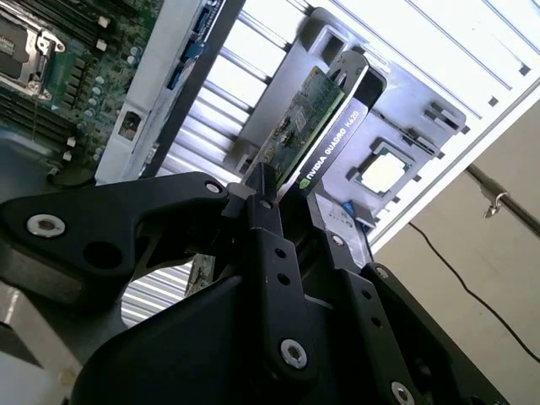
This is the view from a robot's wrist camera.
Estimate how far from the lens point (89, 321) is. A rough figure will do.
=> about 64 millimeters
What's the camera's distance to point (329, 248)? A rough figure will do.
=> about 111 millimeters
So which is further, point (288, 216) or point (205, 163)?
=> point (205, 163)
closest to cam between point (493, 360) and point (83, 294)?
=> point (83, 294)
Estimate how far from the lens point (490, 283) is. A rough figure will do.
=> about 1718 millimeters
